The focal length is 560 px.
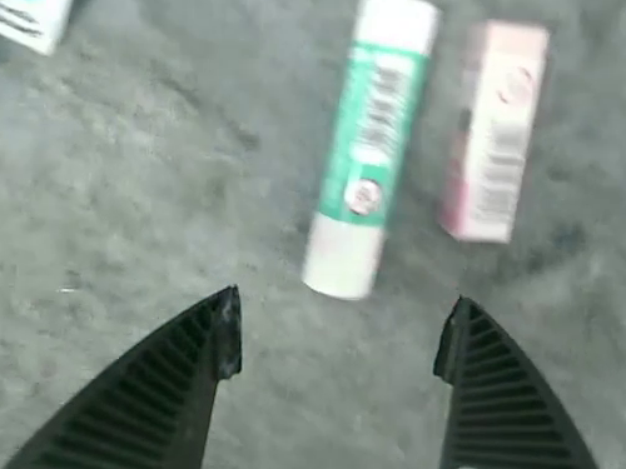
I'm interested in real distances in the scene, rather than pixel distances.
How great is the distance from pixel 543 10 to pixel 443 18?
2.9 centimetres

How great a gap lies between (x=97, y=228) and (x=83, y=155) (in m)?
0.021

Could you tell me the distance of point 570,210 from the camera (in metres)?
0.178

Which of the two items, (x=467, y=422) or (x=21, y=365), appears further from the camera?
(x=21, y=365)

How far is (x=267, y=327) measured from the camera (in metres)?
0.177

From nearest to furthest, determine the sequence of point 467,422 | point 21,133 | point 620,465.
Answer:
1. point 467,422
2. point 21,133
3. point 620,465

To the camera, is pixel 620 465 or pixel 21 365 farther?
pixel 620 465

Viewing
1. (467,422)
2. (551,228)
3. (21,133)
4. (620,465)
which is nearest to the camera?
(467,422)

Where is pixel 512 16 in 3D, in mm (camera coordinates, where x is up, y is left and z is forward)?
(62, -56, 161)

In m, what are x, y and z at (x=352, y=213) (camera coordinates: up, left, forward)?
(0.006, -0.011, 0.152)

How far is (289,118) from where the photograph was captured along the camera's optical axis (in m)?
0.161

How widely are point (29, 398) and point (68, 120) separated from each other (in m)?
0.088

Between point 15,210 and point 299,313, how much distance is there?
0.089 metres

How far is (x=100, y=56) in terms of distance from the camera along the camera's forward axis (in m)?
0.150

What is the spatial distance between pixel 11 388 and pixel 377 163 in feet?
0.431

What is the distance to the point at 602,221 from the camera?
18.0cm

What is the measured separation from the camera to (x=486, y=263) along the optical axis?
0.588 feet

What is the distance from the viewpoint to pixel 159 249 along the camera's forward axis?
0.167 m

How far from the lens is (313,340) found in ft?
0.591

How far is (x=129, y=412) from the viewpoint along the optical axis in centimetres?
9.1

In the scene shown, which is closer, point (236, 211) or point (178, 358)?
point (178, 358)

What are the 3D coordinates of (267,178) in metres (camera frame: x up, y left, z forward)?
(0.017, 0.013, 0.165)

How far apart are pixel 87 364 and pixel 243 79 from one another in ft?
0.328
